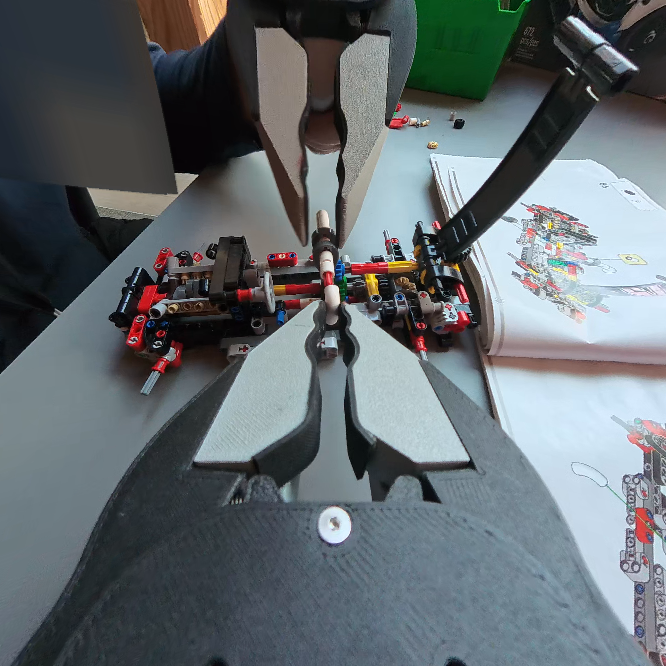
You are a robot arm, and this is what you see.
viewer distance to the point at x=434, y=155 - 33.0 cm.
the point at x=412, y=148 observed depth - 35.4 cm.
sensor-to-white end bush at x=331, y=302 distance - 14.5 cm.
